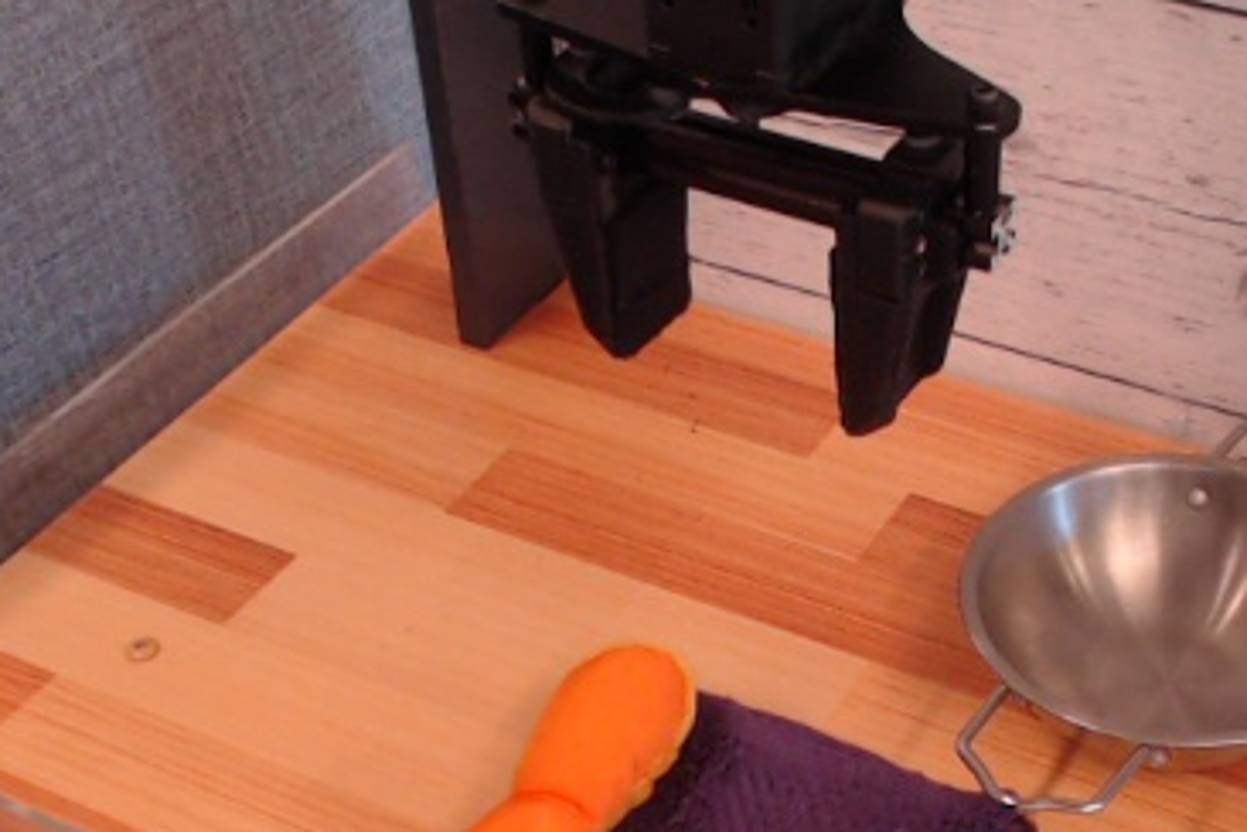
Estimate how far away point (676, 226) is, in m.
0.41
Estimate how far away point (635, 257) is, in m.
0.40
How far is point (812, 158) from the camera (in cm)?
36.9
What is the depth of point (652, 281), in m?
0.41
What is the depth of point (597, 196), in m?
0.38
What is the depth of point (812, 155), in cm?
36.9
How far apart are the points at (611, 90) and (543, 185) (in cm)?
2.2
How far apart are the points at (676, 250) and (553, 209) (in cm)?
3.3
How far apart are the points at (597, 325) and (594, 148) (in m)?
0.04
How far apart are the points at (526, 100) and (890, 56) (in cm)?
7.4
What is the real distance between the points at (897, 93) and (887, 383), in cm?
5.2
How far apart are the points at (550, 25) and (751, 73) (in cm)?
4.5
